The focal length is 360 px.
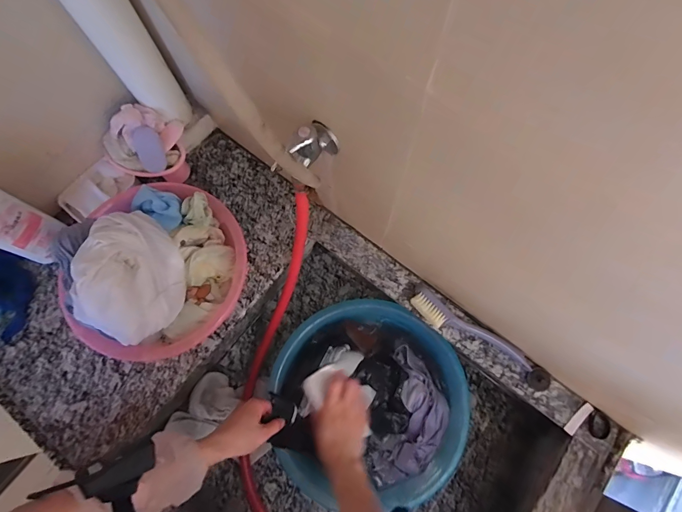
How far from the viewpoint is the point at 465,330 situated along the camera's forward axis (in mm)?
627

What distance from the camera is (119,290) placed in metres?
0.466

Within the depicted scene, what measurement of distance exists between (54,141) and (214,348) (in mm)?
459

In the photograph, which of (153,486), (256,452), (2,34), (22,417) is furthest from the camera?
(256,452)

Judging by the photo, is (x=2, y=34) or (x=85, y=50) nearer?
(x=2, y=34)

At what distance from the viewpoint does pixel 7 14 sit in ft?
1.539

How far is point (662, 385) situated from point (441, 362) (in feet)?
1.036

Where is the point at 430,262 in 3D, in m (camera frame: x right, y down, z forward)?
(0.162, 0.011, 0.656)

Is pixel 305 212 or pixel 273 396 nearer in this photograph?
pixel 305 212

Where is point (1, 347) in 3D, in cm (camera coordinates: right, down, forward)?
(-57.6, 15.5, 61.7)

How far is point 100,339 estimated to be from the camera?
1.864 ft

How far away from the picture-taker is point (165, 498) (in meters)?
0.436

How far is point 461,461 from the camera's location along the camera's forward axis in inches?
28.29

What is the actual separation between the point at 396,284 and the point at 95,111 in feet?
2.076

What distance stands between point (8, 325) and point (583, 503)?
0.983 m

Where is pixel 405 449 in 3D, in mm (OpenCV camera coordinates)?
(117, 348, 652)

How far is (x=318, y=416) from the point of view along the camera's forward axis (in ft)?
2.027

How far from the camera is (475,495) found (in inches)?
27.60

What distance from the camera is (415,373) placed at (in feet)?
2.250

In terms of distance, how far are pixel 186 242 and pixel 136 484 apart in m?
0.325

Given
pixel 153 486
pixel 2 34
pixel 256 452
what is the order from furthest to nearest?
1. pixel 256 452
2. pixel 2 34
3. pixel 153 486

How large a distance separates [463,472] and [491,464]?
61mm
